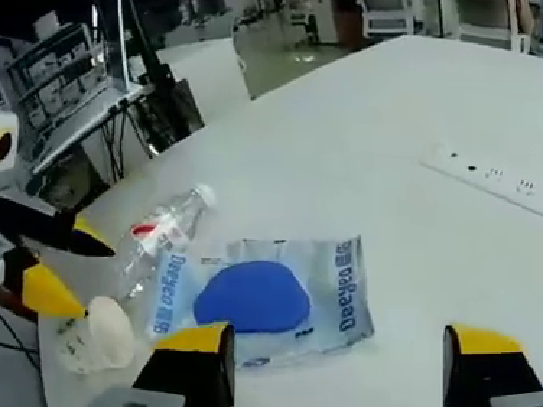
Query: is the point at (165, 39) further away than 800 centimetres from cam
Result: No.
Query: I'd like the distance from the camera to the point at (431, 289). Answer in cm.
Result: 22.0 centimetres.
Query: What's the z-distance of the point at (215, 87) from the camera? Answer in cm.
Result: 192.5 centimetres.
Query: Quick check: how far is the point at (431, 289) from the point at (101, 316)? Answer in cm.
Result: 30.0 centimetres.
